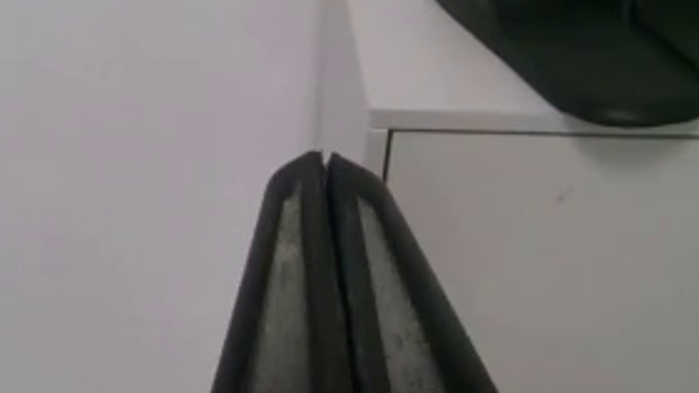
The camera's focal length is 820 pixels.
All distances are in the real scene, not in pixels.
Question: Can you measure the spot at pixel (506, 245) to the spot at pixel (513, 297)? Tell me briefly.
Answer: Roughly 1.3 in.

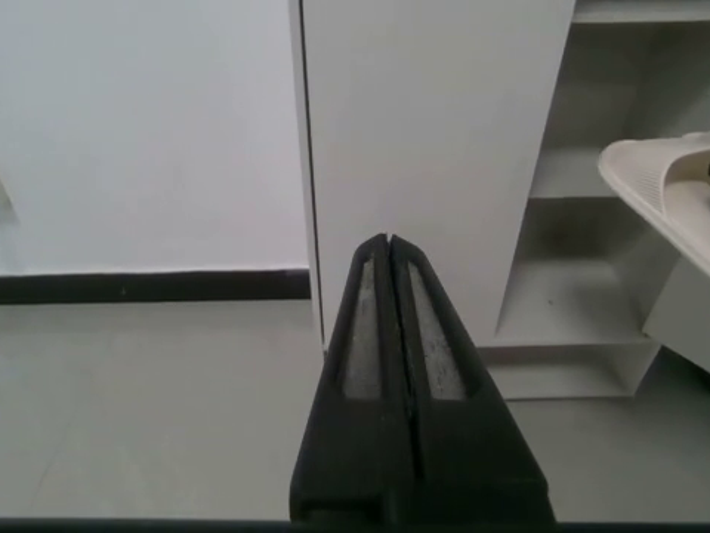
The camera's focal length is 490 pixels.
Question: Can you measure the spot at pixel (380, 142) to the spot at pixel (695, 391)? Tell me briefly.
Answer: Roughly 25.9 in.

